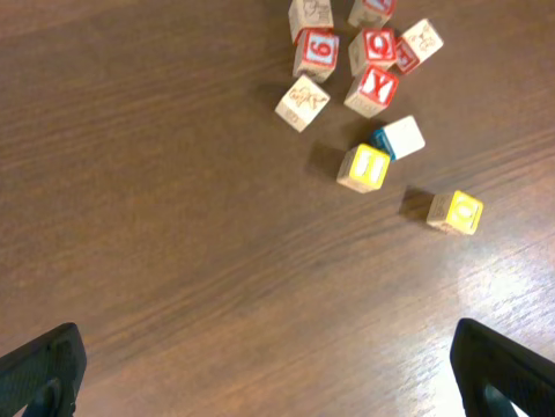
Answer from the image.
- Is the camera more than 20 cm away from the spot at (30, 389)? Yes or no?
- No
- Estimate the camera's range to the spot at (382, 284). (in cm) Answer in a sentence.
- The distance from the camera to the spot at (382, 284) is 34.0 cm.
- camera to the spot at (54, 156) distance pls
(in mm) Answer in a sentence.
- The spot at (54, 156) is at a depth of 299 mm.
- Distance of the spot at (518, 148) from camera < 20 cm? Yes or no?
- No
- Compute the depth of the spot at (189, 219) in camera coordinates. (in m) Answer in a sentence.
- From the lens, the spot at (189, 219) is about 0.314 m away.
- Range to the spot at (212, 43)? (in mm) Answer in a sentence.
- In this image, the depth of the spot at (212, 43) is roughly 335 mm.
